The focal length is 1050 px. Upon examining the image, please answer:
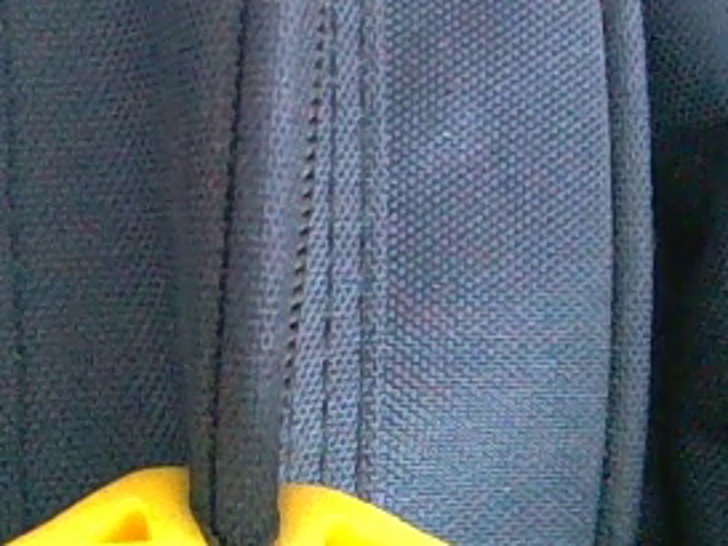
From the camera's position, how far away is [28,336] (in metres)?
0.10

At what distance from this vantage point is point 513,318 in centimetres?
11.2

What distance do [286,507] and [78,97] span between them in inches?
1.80

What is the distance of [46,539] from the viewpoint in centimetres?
8.0

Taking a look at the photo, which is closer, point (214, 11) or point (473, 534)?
point (214, 11)

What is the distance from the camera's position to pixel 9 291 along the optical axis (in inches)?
4.17

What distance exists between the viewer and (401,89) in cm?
10.7

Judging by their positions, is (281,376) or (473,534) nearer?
(281,376)

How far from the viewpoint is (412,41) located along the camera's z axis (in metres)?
0.11

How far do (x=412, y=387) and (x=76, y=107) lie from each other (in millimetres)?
44

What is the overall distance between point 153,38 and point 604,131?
0.165 ft

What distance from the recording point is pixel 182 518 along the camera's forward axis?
0.08 metres

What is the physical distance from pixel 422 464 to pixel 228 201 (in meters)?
0.04

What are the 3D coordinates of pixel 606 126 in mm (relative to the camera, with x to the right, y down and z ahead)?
(26, -16, 116)

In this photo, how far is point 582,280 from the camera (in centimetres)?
11.6

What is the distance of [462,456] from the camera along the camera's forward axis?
0.360ft

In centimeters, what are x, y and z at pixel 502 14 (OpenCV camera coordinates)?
(1.5, -2.8, 11.3)

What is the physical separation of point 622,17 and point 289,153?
2.01 inches

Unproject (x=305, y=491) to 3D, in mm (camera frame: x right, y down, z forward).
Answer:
(-5, 18, 91)
